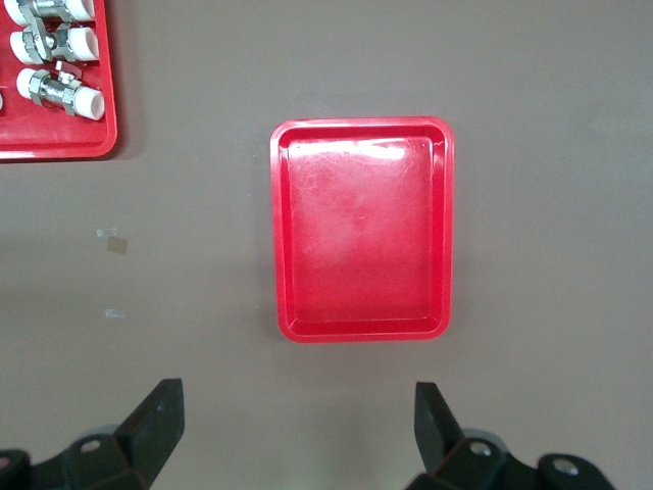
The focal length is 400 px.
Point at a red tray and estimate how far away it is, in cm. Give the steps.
Position in the image: (363, 186)
Endpoints: (361, 119), (367, 340)
Span in the image = sqrt((367 - 361)^2 + (340 - 119)^2) = 221 px
Actual span ≈ 32.8 cm
Distance from the camera = focal length * actual span / span in the image = 400 * 32.8 / 221 = 59.4 cm
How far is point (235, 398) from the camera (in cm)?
65.6
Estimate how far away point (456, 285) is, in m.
0.624
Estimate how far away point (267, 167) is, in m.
0.598
